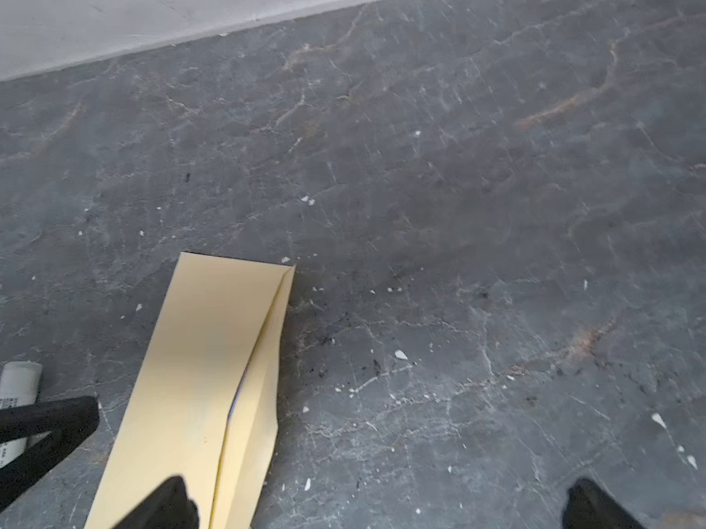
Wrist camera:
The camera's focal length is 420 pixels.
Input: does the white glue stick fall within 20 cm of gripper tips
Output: Nope
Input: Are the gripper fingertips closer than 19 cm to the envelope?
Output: Nope
